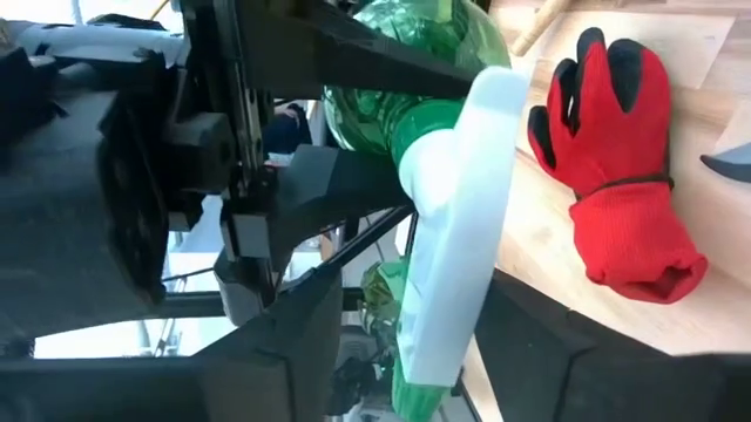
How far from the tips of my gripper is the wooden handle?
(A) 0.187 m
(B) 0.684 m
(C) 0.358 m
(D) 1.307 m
C
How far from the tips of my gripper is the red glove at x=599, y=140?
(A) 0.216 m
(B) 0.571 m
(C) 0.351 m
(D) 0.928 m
A
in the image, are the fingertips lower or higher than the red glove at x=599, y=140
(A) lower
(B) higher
A
